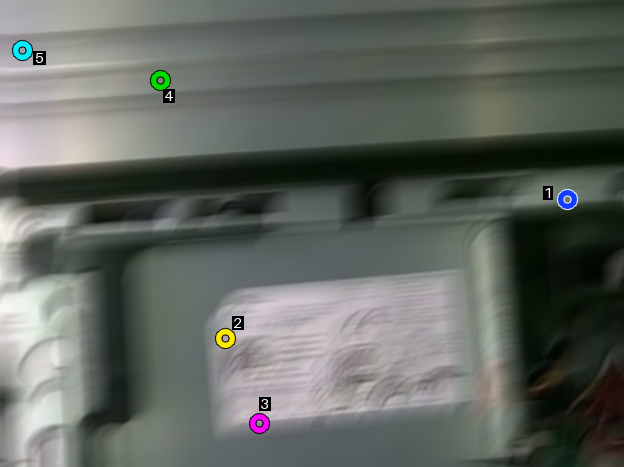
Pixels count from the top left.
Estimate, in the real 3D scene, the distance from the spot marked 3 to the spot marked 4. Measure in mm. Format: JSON {"value_mm": 232}
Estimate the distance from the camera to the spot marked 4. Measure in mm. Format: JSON {"value_mm": 376}
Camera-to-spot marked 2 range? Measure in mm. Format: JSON {"value_mm": 211}
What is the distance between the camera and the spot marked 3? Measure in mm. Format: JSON {"value_mm": 210}
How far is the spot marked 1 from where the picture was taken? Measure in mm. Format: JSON {"value_mm": 219}
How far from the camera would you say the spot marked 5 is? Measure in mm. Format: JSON {"value_mm": 368}
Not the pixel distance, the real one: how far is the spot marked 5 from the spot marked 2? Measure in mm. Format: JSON {"value_mm": 249}
